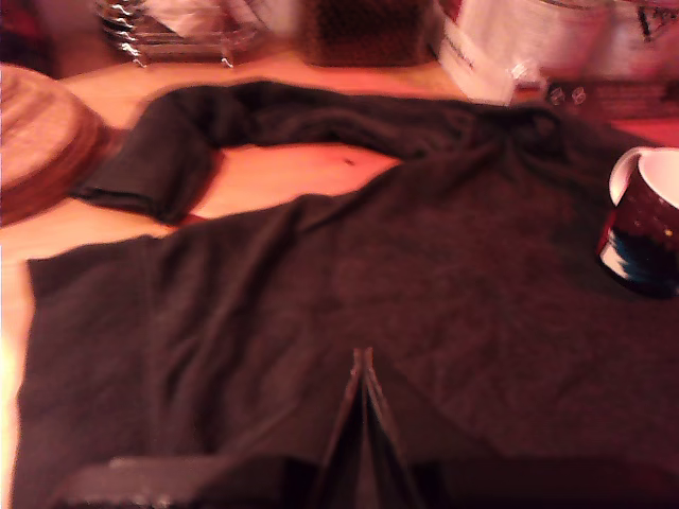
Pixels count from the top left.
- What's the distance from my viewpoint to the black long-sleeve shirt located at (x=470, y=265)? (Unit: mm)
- 343 mm
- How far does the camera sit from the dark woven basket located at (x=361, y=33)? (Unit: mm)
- 518 mm
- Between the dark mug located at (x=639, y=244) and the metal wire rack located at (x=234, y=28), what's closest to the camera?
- The dark mug
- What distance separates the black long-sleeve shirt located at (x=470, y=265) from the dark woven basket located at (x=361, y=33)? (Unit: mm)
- 312 mm
